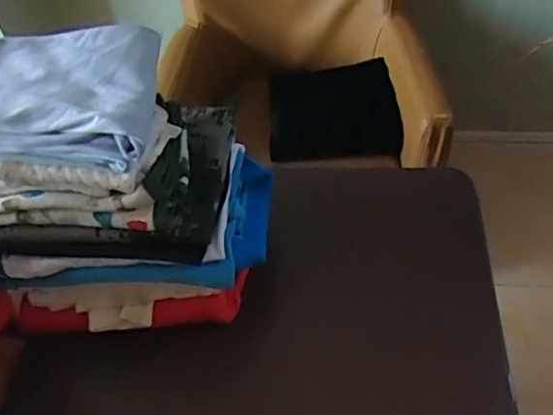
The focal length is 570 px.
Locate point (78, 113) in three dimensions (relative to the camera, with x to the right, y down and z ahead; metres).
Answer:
(-0.185, -0.087, 0.569)

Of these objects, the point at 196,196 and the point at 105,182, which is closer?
the point at 105,182

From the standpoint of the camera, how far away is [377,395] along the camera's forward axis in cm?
87.7

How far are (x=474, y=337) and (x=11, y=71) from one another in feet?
2.24

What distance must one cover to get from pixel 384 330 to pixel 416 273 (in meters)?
0.11

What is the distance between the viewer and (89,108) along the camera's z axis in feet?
1.88

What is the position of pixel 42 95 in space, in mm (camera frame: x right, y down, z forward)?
(-226, -108, 592)

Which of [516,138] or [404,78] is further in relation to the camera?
[516,138]

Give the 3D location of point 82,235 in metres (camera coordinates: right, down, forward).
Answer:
(-0.214, 0.033, 0.659)

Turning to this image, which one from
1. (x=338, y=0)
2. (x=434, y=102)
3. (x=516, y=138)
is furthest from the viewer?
(x=516, y=138)

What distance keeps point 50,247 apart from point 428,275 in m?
0.52

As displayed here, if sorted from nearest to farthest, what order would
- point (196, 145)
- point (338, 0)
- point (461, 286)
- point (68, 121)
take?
point (68, 121) → point (196, 145) → point (461, 286) → point (338, 0)

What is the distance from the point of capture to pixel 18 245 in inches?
26.80

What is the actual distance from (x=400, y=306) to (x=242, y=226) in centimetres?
28.8

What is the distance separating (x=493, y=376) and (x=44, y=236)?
631mm

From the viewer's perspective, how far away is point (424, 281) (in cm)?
84.3

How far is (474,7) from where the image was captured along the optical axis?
182.7 cm

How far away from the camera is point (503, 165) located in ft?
6.87

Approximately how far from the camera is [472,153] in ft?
6.90

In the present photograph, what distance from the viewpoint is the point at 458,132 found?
82.42 inches

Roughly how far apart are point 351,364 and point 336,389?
4.8 centimetres

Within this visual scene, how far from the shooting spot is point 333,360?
90.1 centimetres

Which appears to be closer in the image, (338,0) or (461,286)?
(461,286)
